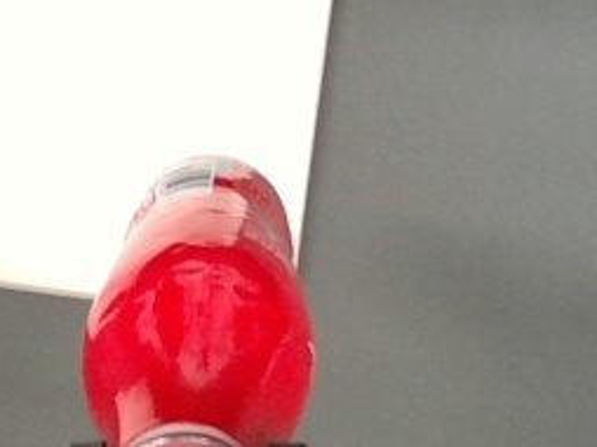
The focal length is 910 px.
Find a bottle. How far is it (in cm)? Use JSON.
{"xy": [198, 330], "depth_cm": 16.3}
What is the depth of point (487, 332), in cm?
54.3
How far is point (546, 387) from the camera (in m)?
0.547
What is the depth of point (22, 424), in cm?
55.9
